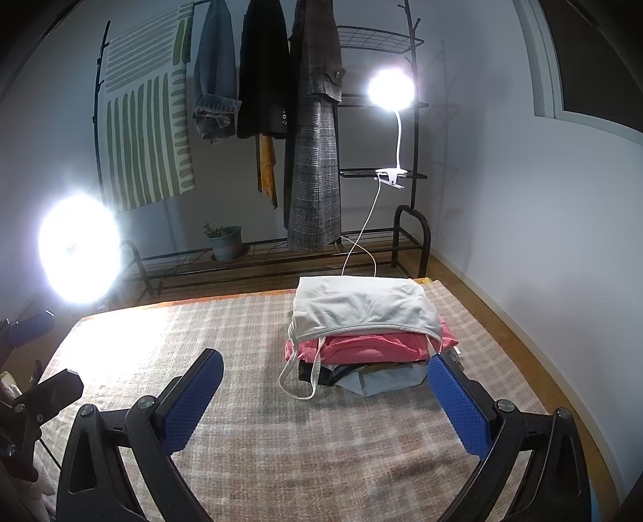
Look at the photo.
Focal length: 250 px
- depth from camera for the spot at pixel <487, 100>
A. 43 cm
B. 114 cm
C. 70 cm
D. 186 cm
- C
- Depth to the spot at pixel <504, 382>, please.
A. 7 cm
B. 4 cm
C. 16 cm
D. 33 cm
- D
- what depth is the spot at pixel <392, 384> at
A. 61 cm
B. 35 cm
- B
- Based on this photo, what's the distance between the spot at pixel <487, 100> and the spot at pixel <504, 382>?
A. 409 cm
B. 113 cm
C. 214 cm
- B
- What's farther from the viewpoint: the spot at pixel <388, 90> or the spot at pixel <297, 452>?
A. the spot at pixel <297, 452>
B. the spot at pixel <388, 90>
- B
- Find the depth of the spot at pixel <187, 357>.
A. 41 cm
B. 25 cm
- A
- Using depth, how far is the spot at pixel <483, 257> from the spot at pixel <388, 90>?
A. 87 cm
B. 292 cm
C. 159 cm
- A
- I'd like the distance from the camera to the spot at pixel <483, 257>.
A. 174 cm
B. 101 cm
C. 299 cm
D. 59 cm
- B
